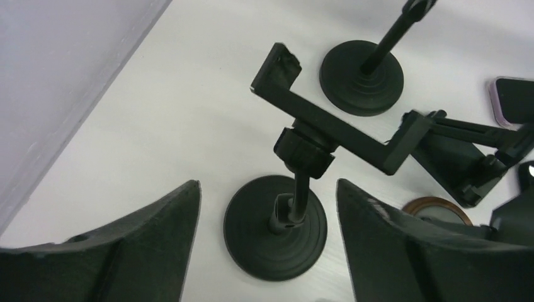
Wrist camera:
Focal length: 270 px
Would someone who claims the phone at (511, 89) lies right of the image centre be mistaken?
no

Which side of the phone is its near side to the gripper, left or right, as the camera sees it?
left

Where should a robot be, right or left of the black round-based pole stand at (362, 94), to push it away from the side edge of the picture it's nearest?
right

